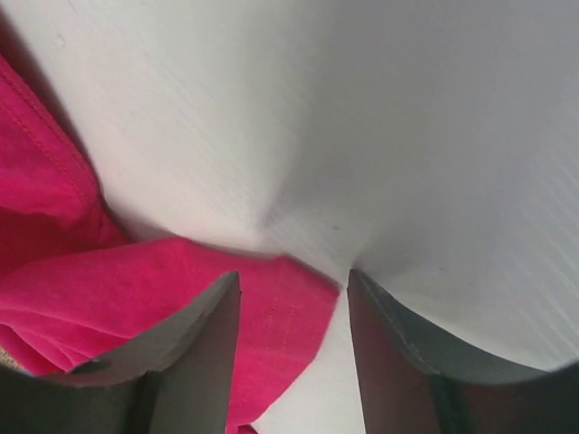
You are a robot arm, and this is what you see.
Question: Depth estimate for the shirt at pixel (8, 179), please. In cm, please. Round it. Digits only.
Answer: 18

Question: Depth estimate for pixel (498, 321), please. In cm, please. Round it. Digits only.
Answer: 13

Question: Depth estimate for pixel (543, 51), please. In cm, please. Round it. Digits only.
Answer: 8

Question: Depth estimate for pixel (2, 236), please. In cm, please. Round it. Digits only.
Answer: 19

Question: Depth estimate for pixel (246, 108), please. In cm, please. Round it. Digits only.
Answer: 13

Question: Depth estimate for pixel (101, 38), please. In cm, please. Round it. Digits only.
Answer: 14

